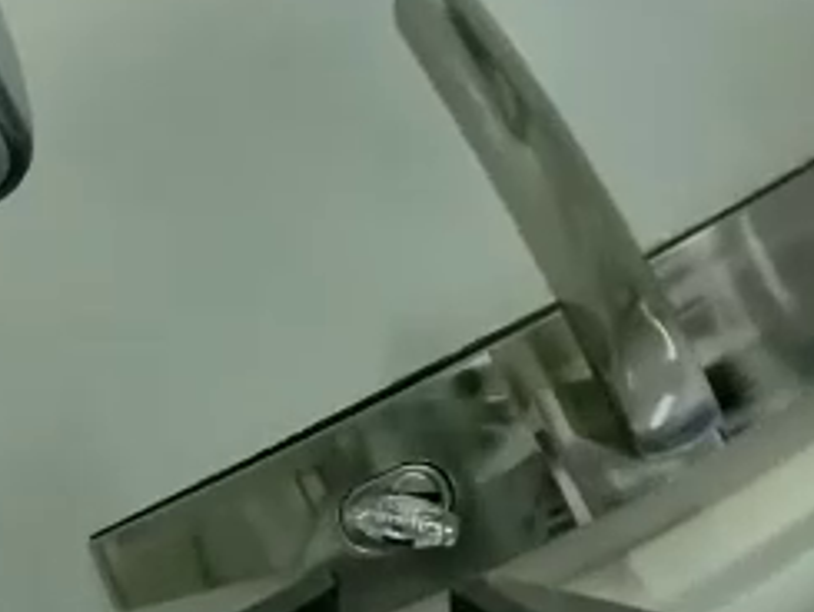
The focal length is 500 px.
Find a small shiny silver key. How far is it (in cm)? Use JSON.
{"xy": [400, 513], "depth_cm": 15.5}
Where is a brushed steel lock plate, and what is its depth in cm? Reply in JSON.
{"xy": [313, 460], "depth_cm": 16.5}
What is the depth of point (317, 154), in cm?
18.8
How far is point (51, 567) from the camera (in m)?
0.187
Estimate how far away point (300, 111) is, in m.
0.191
